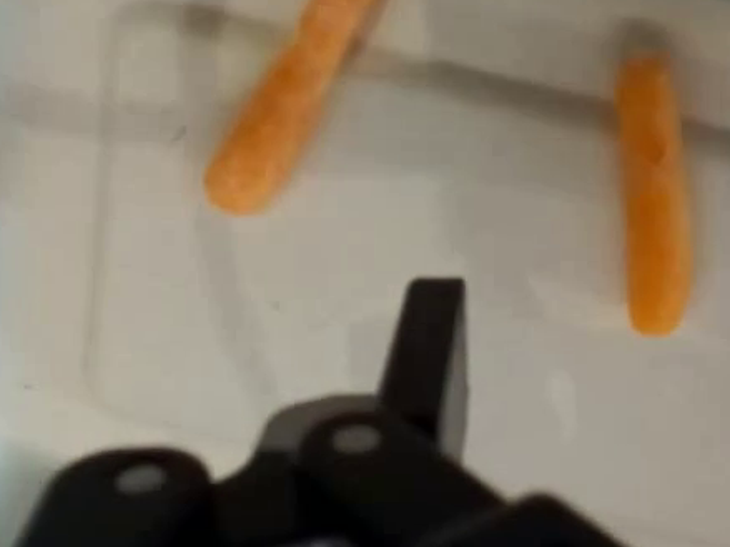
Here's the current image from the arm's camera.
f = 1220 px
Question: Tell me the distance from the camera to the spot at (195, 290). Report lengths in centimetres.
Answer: 20.6

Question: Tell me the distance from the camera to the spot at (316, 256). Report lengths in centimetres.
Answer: 19.8

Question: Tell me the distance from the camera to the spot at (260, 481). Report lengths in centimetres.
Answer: 12.2

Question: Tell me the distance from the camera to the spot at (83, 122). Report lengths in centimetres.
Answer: 19.4

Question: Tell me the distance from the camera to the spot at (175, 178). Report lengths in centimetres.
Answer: 19.6

